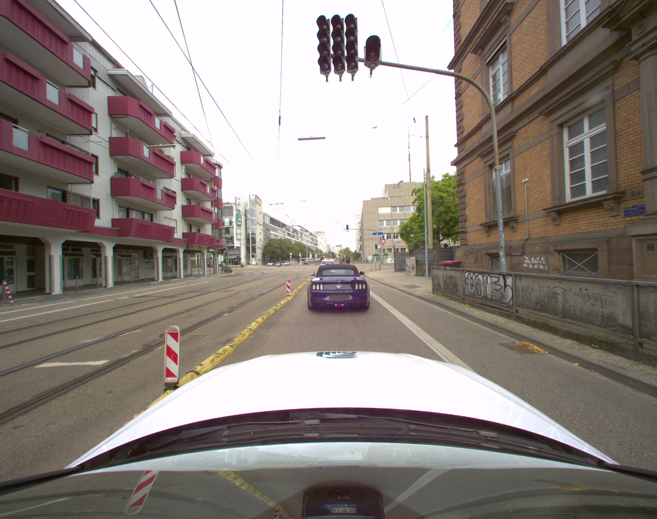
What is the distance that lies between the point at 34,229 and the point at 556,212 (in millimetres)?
22185

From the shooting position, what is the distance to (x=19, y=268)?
14.9 metres

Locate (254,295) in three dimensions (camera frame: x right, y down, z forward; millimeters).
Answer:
(-3536, 1643, 11016)

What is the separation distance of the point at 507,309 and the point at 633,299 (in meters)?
2.38

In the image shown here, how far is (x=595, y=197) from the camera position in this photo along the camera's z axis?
606 centimetres

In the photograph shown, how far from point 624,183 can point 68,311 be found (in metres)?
16.7

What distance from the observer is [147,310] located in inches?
322

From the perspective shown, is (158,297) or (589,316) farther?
(158,297)

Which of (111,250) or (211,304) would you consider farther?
(111,250)

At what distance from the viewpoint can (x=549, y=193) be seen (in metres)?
7.50

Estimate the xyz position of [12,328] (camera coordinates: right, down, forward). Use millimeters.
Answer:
(-8203, 1783, 6281)

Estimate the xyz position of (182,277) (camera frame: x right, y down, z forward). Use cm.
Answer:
(-1527, 195, 2493)

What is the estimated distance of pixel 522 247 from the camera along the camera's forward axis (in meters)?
8.39

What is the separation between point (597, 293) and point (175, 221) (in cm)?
2850

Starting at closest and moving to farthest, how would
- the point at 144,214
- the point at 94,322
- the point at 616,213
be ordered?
the point at 616,213 < the point at 94,322 < the point at 144,214

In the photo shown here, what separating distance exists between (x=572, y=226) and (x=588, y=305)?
14.2ft

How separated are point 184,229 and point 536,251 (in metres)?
28.4

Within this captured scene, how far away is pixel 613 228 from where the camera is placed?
5.86m

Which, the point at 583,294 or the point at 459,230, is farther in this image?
the point at 459,230

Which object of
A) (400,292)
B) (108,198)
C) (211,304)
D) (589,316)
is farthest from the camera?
(108,198)

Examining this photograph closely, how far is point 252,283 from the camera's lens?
669 inches

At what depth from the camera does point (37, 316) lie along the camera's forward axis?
7.90 m

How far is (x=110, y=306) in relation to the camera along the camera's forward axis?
9.34 metres
